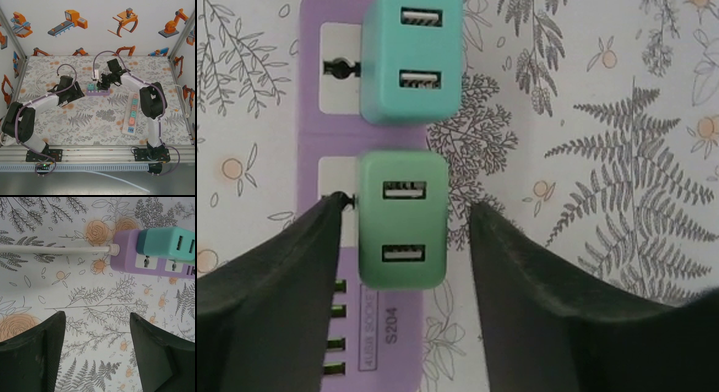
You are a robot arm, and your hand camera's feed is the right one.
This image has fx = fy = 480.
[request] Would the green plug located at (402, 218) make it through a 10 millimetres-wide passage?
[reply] no
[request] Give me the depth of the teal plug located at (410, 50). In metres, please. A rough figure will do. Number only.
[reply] 0.14
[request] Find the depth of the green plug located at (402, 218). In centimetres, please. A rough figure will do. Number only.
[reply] 14
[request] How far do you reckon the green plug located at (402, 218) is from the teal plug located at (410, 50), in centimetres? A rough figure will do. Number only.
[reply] 5
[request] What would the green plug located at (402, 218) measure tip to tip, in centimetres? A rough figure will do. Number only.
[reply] 4
